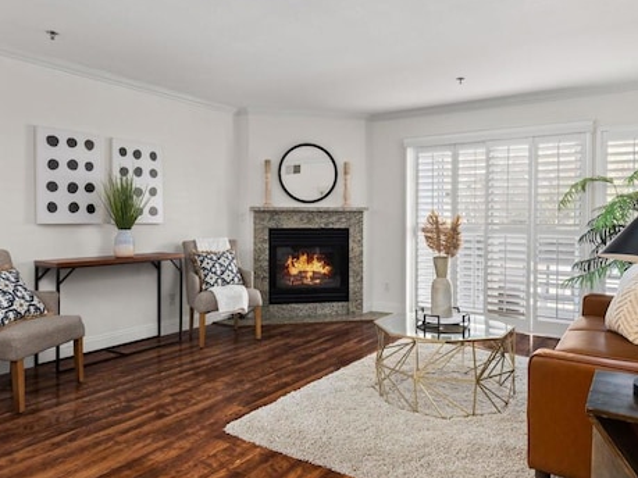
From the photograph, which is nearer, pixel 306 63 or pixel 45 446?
pixel 45 446

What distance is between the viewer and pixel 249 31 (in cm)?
339

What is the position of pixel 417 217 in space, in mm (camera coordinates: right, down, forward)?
(1185, -261, 5977)

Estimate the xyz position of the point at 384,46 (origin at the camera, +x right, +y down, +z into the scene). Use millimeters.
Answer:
(486, -1430, 3658)

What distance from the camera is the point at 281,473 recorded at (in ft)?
8.01

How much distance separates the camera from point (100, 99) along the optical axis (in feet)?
15.0

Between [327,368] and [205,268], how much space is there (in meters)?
1.65

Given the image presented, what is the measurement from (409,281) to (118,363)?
11.0 feet

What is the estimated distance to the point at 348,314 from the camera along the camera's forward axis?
6.08 meters

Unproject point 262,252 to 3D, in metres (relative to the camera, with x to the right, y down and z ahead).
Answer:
(-0.66, 0.15, 5.88)

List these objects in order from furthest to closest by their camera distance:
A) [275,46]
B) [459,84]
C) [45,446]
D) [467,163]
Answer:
[467,163], [459,84], [275,46], [45,446]

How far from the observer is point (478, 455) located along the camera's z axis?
254 cm

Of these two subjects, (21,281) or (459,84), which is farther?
(459,84)

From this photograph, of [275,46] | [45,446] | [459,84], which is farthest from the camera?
[459,84]

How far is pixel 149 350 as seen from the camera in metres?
4.61

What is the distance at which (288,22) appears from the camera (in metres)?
3.23

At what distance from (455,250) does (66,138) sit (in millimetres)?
3343

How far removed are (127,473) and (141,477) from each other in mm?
87

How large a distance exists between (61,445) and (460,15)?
3.36 m

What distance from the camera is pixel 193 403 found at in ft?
10.9

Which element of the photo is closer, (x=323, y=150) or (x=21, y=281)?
(x=21, y=281)

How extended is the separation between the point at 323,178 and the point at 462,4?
3323 mm

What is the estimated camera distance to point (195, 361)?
168 inches
